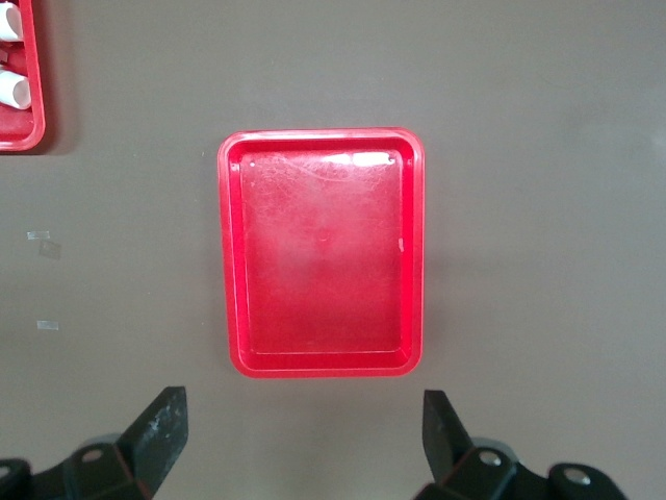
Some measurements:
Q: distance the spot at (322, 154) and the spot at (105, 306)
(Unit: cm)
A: 38.1 centimeters.
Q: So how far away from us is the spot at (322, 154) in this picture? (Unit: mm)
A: 542 millimeters.
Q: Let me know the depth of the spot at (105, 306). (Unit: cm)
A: 58.0 centimeters.
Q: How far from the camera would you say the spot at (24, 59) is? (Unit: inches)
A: 20.2 inches.
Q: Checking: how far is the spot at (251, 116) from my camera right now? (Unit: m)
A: 0.538 meters.
